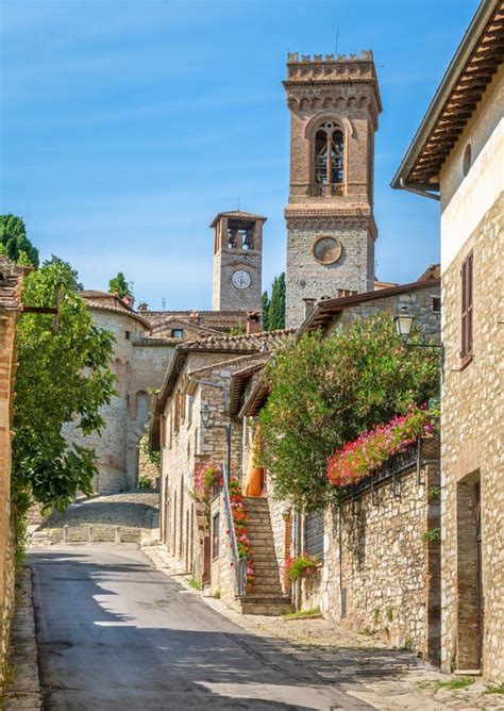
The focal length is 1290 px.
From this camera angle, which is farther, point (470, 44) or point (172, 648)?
point (172, 648)

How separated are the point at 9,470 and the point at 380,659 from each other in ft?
24.6

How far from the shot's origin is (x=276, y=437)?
23.8 m

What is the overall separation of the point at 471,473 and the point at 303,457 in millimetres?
7699

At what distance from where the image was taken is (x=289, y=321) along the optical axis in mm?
73625

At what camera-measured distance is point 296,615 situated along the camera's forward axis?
80.7 ft

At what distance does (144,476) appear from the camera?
7544 centimetres

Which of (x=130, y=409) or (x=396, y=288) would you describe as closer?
(x=396, y=288)

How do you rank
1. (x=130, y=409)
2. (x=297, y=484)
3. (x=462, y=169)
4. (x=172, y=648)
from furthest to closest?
1. (x=130, y=409)
2. (x=297, y=484)
3. (x=172, y=648)
4. (x=462, y=169)

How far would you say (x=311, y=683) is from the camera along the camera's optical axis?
15070 millimetres

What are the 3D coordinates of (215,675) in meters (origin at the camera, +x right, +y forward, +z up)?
(-0.45, 15.83, -3.92)

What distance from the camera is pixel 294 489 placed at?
893 inches

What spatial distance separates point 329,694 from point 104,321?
2498 inches

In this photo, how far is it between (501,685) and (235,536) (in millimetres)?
15921

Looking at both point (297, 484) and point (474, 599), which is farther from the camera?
point (297, 484)

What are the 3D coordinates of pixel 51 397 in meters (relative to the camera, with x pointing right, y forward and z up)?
(-3.53, 22.70, -0.74)

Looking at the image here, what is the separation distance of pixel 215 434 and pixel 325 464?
52.0ft

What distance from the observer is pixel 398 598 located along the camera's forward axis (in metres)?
18.5

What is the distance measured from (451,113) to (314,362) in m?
7.98

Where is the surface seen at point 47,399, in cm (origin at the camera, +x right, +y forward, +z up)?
(-360, 2267, -78)

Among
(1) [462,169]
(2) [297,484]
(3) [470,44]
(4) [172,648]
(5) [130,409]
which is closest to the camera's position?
(3) [470,44]

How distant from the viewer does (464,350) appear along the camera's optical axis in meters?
15.4

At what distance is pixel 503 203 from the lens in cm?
1373
